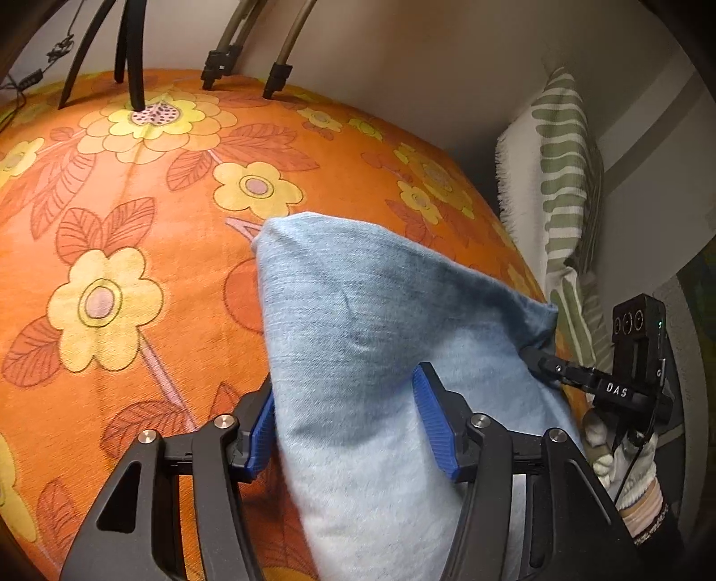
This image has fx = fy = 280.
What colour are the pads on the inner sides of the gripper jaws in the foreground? The pads on the inner sides of the gripper jaws are blue.
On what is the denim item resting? The denim item is resting on a cloth with a floral pattern.
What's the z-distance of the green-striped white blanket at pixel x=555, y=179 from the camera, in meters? 0.408 m
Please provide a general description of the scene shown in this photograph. A piece of denim fabric lies on a surface covered by a floral cloth, with the jaws of a gripper positioned near it in the foreground. At the right, a gloved hand is next to a second black device that reaches the fabric's edge. Striped fabric with a fringed edge stands in the background, and several thin dark legs or poles are visible at the top left.
